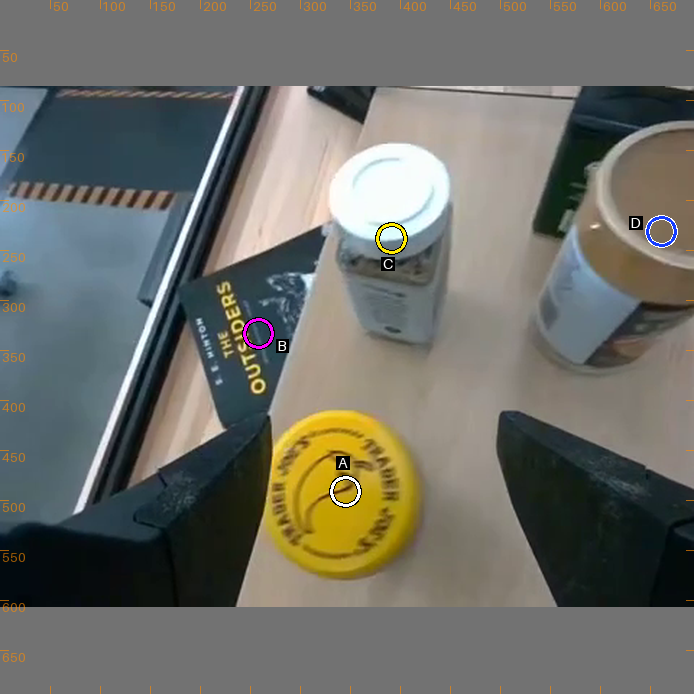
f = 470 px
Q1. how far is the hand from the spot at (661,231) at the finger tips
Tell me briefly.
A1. approx 11.4 centimetres

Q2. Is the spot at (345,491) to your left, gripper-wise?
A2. Yes.

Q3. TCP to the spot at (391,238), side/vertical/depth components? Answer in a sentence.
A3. Move the gripper 0.6 centimetres to the right, 3.6 centimetres up and 7.3 centimetres forward.

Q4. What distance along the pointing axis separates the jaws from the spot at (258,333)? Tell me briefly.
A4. Approx. 30.5 centimetres.

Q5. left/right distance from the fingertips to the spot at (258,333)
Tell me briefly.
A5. Maybe 8.9 centimetres to the left.

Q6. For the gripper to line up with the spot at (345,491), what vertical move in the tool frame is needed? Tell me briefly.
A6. 2.9 centimetres down.

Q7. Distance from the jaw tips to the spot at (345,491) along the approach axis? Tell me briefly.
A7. 1.7 centimetres or so.

